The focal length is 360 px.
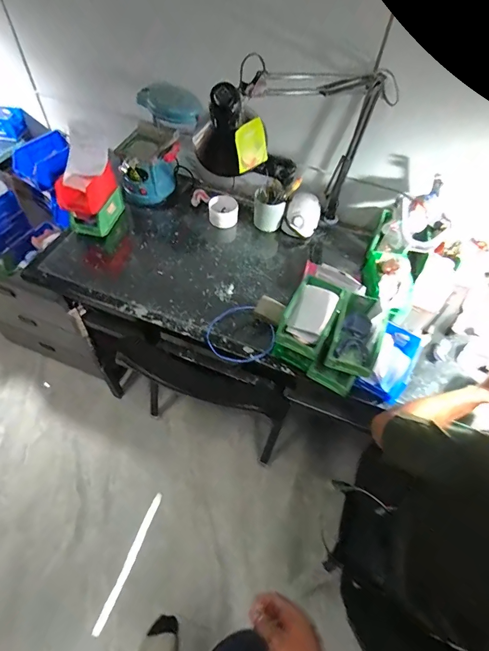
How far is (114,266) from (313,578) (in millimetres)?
1159

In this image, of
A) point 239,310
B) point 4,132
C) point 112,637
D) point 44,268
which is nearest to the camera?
point 239,310

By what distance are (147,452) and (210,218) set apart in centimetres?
94.8

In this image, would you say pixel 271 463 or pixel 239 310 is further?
pixel 271 463

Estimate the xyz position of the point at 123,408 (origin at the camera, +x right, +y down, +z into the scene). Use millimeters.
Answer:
(-498, 341, 1485)

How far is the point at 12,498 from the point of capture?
1320 millimetres

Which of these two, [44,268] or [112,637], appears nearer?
[44,268]

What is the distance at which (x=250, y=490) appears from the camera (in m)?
1.419

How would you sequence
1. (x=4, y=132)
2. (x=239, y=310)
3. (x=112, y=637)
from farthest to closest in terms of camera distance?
(x=4, y=132) → (x=112, y=637) → (x=239, y=310)

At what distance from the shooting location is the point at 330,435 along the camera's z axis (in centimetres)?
137.4

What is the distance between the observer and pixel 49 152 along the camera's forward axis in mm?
1246

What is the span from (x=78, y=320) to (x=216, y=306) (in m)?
0.430

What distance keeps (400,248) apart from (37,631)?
160.1 cm

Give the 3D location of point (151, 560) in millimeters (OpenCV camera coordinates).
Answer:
(-338, 854, 1310)

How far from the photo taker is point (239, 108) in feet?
2.161

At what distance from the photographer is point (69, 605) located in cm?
117.7

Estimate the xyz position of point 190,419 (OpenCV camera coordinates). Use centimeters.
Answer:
(-22.7, 39.4, 151.4)

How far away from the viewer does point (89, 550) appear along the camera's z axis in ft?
4.168

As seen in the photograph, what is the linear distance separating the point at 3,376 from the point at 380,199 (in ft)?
5.269

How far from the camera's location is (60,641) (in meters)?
1.123

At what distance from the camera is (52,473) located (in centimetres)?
136.2

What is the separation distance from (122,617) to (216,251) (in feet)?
4.103

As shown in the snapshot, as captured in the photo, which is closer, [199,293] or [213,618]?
[199,293]
